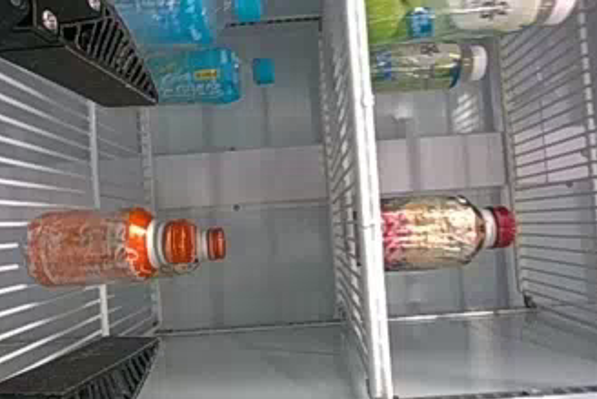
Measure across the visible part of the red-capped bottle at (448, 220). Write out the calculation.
True span: about 5.9 cm
Opposite edges: (447, 195), (451, 264)
Span in the image = sqrt((451 - 447)^2 + (264 - 195)^2) = 69 px
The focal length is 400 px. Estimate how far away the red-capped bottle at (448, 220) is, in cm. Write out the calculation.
Distance = focal length * true span / span in the image = 400 * 5.9 / 69 = 34.2 cm
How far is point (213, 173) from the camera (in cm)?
62.0
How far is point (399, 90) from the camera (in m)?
0.48
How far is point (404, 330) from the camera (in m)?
0.54
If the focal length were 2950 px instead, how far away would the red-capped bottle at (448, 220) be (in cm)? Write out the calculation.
Distance = focal length * true span / span in the image = 2950 * 5.9 / 69 = 252.2 cm
